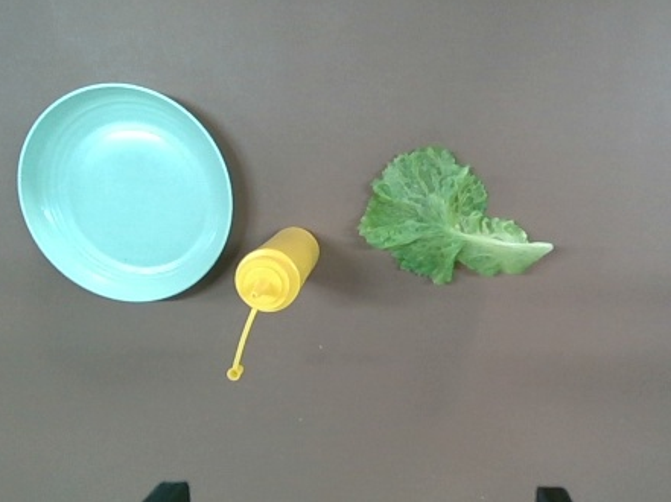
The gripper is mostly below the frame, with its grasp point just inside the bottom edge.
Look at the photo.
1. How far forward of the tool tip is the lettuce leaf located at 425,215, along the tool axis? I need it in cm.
approx. 38.9 cm
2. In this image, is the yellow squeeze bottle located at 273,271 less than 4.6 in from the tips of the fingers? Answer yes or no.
no
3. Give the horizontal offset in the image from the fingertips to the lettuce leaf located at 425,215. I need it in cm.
right 3.1 cm
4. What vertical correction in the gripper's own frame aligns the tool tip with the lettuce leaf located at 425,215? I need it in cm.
up 8.0 cm
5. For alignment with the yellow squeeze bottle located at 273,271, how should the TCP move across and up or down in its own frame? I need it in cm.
left 8.2 cm, up 3.9 cm
